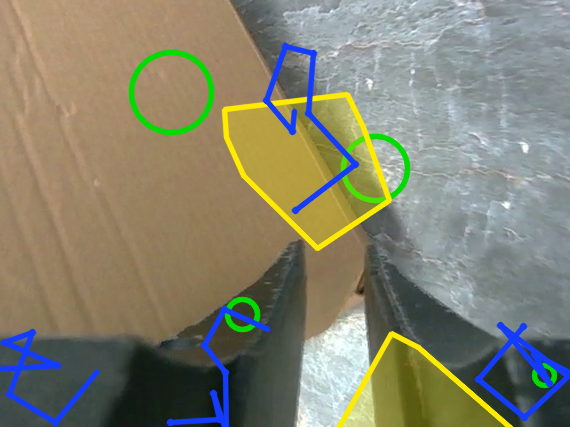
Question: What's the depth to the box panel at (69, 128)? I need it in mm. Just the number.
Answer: 178

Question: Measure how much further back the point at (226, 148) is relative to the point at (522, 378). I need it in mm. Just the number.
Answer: 159

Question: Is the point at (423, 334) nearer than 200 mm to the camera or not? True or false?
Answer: True.

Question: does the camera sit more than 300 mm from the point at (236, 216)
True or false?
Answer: False.

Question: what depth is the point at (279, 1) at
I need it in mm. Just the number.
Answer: 240

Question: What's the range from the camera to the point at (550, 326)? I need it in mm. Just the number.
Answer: 179

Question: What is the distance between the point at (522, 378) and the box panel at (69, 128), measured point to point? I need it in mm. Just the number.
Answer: 176

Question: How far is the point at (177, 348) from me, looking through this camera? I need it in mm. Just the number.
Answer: 75

